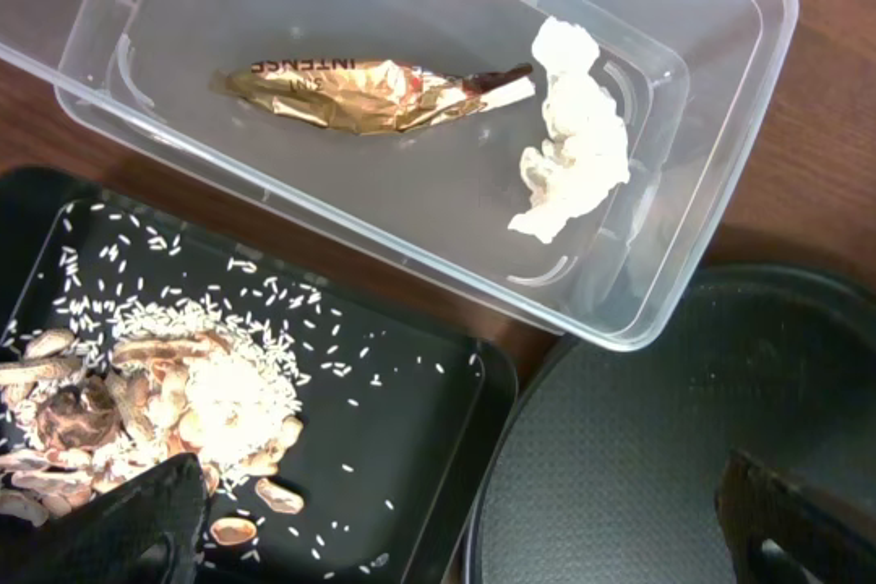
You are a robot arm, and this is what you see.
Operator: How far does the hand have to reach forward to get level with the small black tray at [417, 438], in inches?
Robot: about 6.7 inches
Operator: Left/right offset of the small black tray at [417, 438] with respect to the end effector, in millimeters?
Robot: left by 29 millimeters
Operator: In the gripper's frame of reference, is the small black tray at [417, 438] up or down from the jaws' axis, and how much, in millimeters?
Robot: down by 142 millimeters
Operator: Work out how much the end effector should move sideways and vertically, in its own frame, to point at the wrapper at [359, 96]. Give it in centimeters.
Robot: left by 5.7 centimeters and up by 4.3 centimeters
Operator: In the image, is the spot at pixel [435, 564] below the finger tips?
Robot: yes
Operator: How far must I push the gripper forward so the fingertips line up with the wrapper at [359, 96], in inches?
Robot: about 8.8 inches
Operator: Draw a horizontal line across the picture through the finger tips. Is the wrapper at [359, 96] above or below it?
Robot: above
